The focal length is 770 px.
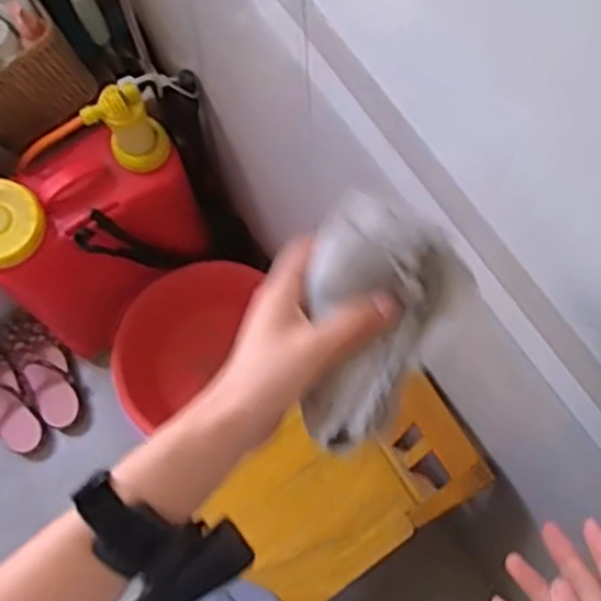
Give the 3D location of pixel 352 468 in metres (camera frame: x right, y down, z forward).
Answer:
(0.077, 0.249, 1.108)

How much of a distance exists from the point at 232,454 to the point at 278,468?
0.740 metres

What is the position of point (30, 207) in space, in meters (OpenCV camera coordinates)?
(-0.377, -0.125, 1.136)

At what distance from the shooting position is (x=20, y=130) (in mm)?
1183

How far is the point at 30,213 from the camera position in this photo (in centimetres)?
113.3

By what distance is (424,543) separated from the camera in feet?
4.253

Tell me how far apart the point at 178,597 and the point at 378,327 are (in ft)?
0.613

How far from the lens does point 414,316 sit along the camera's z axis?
0.437 meters

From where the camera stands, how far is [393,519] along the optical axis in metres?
1.079

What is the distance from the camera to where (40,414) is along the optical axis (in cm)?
146.1

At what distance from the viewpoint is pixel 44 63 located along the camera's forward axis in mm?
1139

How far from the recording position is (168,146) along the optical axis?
1.186 meters

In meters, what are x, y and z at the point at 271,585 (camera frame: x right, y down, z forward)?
(-0.039, 0.407, 1.069)

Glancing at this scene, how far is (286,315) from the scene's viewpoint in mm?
430
